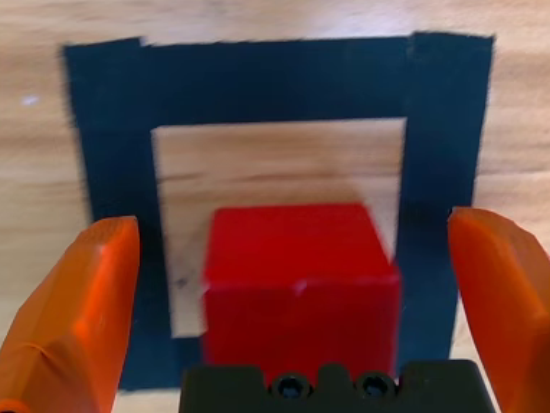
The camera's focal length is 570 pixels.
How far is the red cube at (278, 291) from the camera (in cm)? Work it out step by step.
Physical size ≈ 3.9 cm
Endpoints: (205, 291), (398, 291)
Size in pixels = 398 - 205 = 193 px
Depth = focal length · physical size / size in pixels = 570 · 3.9 / 193 = 11.5 cm
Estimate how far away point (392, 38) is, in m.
0.133
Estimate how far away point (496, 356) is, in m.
0.112
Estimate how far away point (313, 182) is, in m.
0.147
